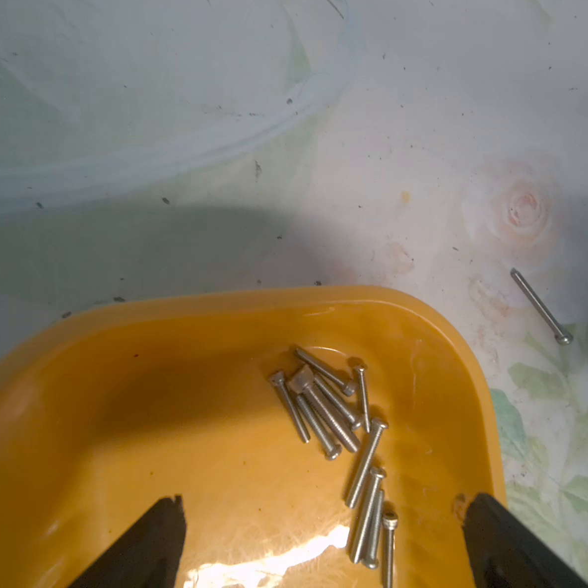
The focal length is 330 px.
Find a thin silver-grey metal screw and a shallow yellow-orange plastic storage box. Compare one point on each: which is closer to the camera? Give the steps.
Thin silver-grey metal screw: pixel (560, 332), depth: about 21.4 cm
Shallow yellow-orange plastic storage box: pixel (130, 409), depth: about 14.2 cm
Depths: 14.2 < 21.4
Answer: shallow yellow-orange plastic storage box
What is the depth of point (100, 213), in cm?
14.8
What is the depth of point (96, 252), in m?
0.15
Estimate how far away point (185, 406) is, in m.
0.15
